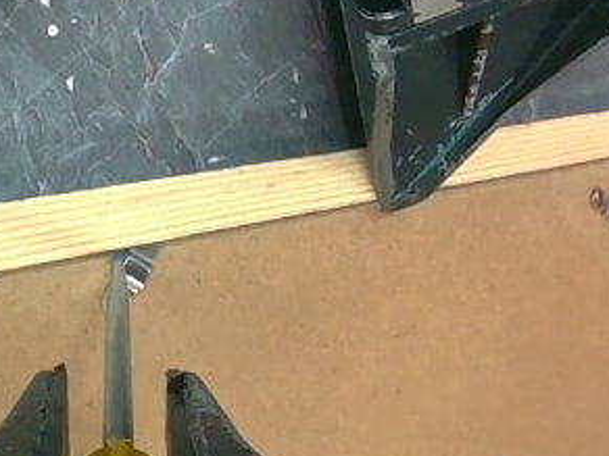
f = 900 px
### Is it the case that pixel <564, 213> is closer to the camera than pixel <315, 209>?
No

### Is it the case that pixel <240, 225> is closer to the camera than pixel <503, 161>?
Yes

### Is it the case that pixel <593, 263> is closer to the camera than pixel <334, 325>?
No

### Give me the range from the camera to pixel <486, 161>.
Approximately 28.3 centimeters

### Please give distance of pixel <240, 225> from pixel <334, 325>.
Approximately 4.6 centimeters

